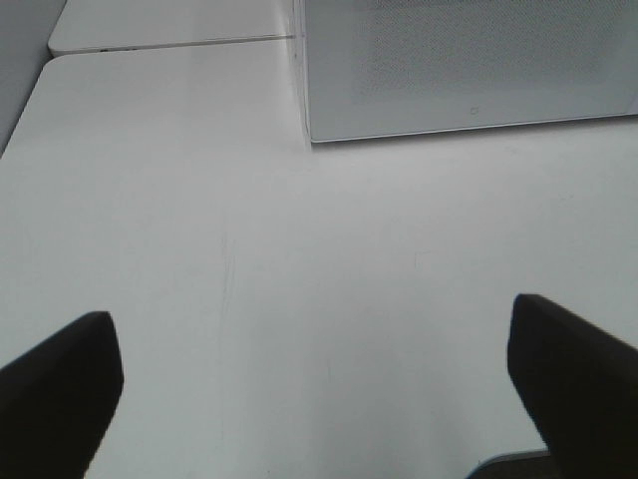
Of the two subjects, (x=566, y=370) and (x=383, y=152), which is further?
(x=383, y=152)

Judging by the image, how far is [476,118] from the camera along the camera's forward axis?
1.700 feet

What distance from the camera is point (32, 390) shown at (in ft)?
0.28

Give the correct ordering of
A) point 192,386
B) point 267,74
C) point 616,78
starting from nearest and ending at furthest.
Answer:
point 192,386
point 616,78
point 267,74

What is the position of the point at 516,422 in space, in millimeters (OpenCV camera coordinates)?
(140, 143, 348)

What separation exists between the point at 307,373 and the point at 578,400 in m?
0.30

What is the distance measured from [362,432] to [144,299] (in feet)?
0.69

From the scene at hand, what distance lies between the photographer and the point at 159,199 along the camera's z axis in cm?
49.8

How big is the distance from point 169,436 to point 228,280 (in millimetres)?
131

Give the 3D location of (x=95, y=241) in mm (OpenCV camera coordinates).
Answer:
(-209, 23, 466)

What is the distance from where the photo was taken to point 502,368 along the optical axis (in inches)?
14.66

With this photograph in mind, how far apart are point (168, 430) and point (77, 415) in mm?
281

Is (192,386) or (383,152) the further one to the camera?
(383,152)

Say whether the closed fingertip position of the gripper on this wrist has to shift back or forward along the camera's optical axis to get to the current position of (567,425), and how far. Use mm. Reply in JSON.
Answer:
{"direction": "back", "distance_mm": 22}

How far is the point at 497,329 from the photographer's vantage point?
393 mm

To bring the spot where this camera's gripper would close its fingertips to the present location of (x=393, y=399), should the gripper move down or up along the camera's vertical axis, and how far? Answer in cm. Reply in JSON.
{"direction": "down", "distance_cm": 10.1}

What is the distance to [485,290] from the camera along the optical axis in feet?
1.36

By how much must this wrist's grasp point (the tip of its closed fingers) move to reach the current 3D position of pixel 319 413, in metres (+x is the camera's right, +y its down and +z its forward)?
(0.002, 0.109, 0.236)

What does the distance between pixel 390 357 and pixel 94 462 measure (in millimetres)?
222

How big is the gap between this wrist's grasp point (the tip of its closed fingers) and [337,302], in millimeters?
296

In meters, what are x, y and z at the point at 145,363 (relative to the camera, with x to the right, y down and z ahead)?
(-0.134, 0.114, 0.386)

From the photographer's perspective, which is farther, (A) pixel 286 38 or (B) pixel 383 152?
(A) pixel 286 38

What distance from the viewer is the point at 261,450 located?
1.123ft

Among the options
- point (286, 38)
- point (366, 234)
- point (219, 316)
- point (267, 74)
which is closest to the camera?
point (219, 316)

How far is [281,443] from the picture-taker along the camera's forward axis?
345 millimetres

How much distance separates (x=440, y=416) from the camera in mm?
352

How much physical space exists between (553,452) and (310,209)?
1.263 feet
